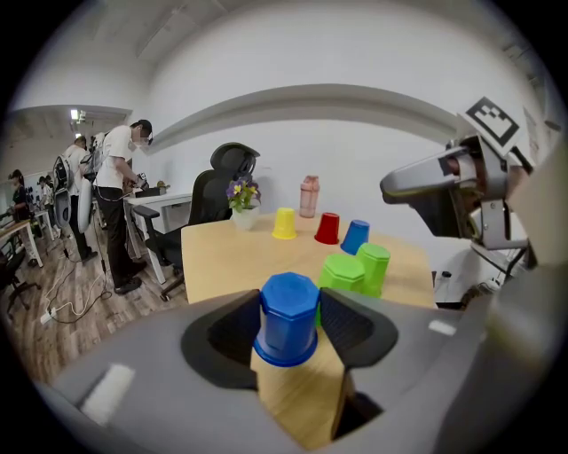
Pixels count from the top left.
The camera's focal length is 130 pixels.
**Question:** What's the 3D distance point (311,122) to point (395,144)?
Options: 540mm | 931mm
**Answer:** 540mm

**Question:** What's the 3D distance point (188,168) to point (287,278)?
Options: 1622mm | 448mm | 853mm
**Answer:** 1622mm

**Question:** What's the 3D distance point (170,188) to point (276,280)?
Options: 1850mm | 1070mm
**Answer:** 1850mm

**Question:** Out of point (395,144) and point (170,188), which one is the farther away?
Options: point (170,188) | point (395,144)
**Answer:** point (170,188)

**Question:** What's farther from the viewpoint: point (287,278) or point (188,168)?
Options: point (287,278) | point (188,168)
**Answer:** point (188,168)

